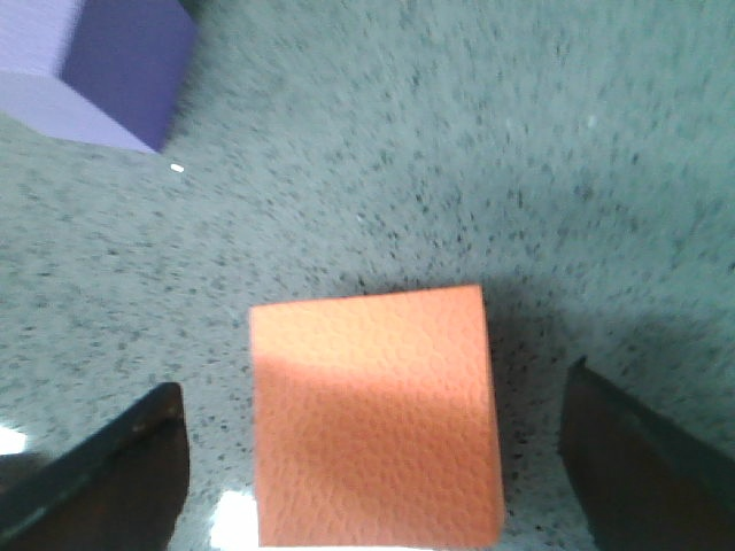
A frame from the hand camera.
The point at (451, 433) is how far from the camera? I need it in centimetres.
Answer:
around 12.9 centimetres
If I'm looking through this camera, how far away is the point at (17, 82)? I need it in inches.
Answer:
around 7.5 inches
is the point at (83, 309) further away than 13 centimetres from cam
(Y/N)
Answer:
Y
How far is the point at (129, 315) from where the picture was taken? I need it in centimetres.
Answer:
around 22.2 centimetres
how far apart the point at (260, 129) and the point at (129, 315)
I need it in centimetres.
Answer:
around 9.0 centimetres
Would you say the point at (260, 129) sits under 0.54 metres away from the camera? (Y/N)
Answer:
Y
